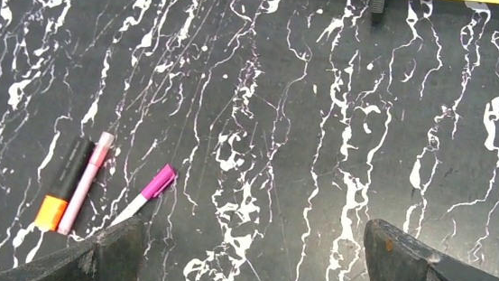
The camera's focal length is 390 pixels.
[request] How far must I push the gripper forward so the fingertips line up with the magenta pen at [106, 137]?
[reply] Still 9.3 inches.
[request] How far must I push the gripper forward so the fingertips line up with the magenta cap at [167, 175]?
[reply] Still 7.2 inches.
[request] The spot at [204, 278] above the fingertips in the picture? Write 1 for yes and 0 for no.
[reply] 0.
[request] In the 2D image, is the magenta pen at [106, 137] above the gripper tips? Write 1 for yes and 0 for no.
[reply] 1.
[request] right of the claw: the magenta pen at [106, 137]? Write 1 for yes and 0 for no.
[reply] 0
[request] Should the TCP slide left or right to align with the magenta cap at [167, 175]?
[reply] The magenta cap at [167, 175]? left.
